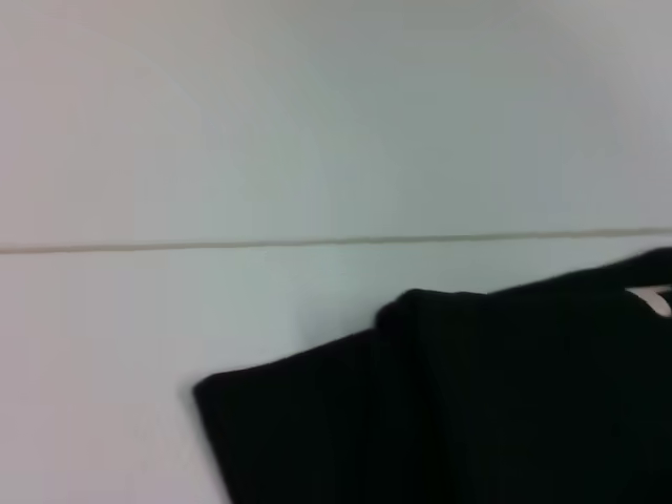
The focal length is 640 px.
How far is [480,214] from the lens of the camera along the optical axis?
359 mm

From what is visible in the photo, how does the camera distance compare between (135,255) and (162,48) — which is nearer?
(135,255)

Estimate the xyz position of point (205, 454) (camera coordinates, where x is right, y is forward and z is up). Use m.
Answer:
(-0.044, 0.230, -0.071)

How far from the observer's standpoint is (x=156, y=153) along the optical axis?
1.070 ft

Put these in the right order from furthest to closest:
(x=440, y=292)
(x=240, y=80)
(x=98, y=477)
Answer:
(x=240, y=80)
(x=440, y=292)
(x=98, y=477)

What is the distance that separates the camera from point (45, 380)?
0.773 feet

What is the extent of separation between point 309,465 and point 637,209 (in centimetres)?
28.2

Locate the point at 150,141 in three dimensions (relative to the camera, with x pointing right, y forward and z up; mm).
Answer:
(-92, 331, 59)

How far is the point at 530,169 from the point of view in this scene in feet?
1.32

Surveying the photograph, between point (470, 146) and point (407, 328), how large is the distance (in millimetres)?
173

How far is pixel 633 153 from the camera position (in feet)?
1.47

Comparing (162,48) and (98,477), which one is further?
(162,48)

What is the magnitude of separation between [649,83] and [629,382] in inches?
13.36

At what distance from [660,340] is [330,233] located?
0.550ft

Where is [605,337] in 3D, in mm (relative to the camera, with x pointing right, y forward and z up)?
(130, 304, -39)

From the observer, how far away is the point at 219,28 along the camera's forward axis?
0.42 meters

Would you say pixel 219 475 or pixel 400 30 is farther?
pixel 400 30

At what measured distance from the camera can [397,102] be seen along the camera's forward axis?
0.42m

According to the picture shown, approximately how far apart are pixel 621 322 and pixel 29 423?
26.1cm

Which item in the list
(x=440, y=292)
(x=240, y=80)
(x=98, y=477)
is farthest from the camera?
(x=240, y=80)

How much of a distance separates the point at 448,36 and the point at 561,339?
29.1 cm

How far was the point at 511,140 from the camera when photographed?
420 millimetres

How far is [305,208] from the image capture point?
1.072 ft
